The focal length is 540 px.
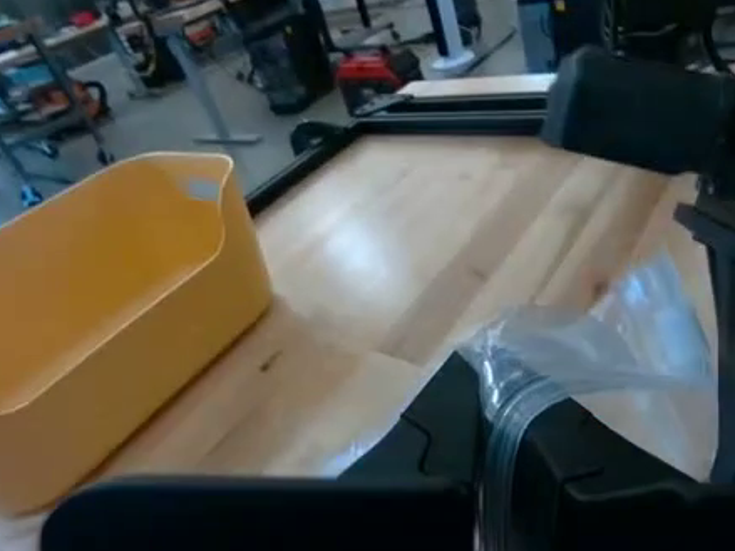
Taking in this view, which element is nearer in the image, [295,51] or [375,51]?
[375,51]

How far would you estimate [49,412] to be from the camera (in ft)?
1.09

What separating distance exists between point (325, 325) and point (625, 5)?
35.5cm

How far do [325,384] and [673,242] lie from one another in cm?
26.7

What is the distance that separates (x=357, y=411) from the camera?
0.34m

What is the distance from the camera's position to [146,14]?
3.30m

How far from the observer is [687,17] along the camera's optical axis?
0.42 metres

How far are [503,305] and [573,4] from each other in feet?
7.06

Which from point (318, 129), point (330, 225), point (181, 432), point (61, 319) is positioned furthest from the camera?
point (318, 129)

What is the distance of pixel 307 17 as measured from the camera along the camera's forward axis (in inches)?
143.15

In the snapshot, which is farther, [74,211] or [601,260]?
[74,211]

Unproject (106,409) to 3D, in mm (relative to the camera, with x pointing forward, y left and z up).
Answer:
(362, 166, -86)

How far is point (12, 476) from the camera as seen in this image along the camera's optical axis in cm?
33.7

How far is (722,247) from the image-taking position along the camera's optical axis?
121 mm

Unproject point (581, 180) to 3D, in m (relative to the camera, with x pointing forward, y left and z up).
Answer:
(0.475, -0.194, 0.087)

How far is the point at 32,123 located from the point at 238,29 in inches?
63.25

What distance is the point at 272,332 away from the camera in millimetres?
437

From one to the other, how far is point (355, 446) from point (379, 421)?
0.068ft

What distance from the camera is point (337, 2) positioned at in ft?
13.82

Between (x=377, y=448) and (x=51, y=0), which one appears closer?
(x=377, y=448)

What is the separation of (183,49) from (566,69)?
3.74 metres

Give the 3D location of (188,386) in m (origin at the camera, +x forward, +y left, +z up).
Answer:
(0.415, 0.132, -0.082)

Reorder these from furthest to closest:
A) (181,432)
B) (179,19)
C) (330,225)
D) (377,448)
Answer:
(179,19) → (330,225) → (181,432) → (377,448)
